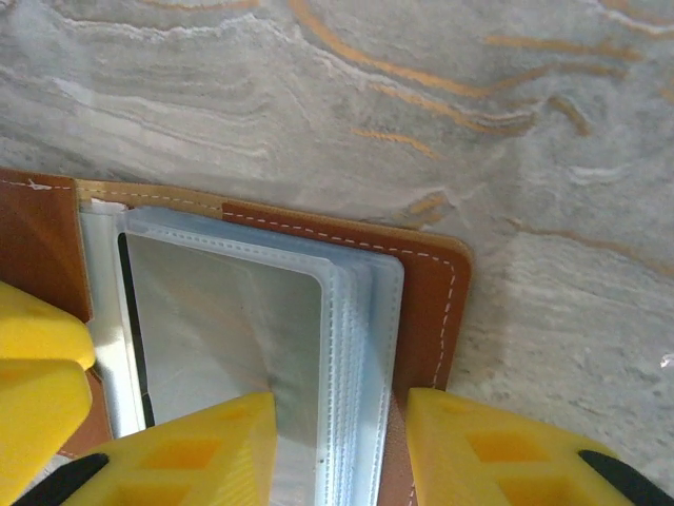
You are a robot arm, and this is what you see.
| the card holder located at (x=427, y=285) to pixel (x=411, y=200) dist | 0.7 inches |
| depth at the card holder located at (x=427, y=285) | 3.3 inches |
| Distance (pixel (x=473, y=171), pixel (x=157, y=135)) | 3.0 inches |
| pixel (x=411, y=200) depth estimate | 3.2 inches |
